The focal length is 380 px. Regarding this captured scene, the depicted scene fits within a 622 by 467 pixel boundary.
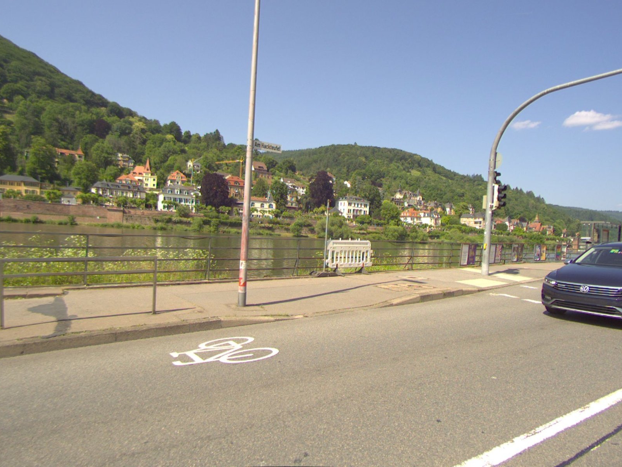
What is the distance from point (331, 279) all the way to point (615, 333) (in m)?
5.94

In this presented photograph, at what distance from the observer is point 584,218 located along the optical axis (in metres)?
24.4

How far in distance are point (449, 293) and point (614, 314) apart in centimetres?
322

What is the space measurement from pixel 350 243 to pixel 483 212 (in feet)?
18.9

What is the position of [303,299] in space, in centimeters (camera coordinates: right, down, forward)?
(-17, 132, 803)

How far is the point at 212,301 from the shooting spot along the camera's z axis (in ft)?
23.3

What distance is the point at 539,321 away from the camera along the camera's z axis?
7048 mm

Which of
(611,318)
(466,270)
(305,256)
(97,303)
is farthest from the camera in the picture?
(466,270)

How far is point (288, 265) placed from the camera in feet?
35.7

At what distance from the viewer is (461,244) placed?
16.9m

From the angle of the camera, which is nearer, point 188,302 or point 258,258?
point 188,302

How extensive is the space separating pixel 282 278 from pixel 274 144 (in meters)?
4.09

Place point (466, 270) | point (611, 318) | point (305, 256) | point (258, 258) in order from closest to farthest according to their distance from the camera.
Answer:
point (611, 318)
point (258, 258)
point (305, 256)
point (466, 270)

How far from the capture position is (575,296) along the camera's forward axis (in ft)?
24.7

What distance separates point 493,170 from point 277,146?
10.6 meters

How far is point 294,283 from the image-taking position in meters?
9.50

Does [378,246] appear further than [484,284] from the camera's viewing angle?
Yes

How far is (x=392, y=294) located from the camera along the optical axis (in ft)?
29.0

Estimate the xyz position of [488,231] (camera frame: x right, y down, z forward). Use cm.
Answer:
(659, -7, 1464)

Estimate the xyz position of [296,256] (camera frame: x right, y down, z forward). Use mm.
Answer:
(-446, 629, 11016)

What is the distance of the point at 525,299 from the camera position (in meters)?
9.75

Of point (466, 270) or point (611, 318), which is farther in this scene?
point (466, 270)

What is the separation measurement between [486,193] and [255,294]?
34.9 feet
